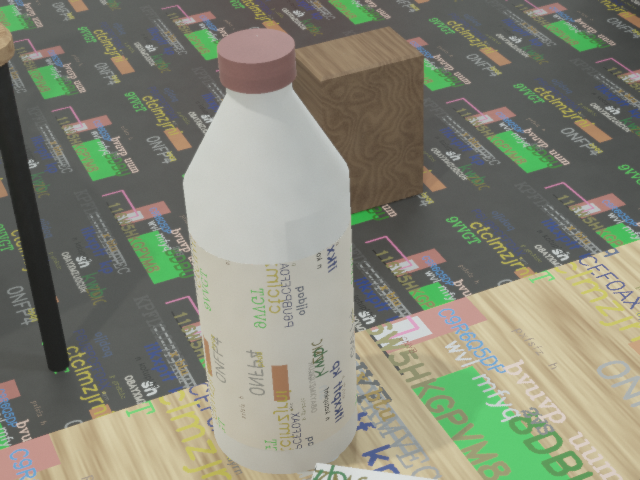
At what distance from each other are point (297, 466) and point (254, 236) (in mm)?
128

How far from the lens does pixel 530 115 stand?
6.859ft

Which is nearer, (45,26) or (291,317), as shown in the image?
(291,317)

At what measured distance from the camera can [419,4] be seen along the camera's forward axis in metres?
2.465

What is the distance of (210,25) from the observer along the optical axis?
7.963 ft

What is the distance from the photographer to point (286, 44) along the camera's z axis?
483 millimetres

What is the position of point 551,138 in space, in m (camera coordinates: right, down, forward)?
(0.374, -0.164, 2.027)

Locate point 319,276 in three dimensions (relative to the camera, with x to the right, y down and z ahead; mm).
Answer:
(0, 15, 513)

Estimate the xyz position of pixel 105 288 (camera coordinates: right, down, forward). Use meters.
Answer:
(-0.298, 0.067, 1.748)

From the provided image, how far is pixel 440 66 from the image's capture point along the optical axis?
224.7cm

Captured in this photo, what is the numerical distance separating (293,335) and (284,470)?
0.078 metres

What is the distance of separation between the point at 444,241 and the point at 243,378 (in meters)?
1.285

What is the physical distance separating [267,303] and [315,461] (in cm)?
9.5

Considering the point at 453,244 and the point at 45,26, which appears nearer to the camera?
the point at 453,244

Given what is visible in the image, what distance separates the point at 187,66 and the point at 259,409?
5.901 ft

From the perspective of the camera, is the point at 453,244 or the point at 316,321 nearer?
the point at 316,321

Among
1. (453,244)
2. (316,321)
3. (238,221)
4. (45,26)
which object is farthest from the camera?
(45,26)

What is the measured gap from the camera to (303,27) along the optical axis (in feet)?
7.882

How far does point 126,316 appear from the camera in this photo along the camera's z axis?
5.558ft

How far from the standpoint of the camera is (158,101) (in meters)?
2.185

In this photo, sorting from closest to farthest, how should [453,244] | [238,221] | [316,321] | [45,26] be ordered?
[238,221] < [316,321] < [453,244] < [45,26]

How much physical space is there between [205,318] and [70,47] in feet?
6.319

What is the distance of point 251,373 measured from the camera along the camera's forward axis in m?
0.536
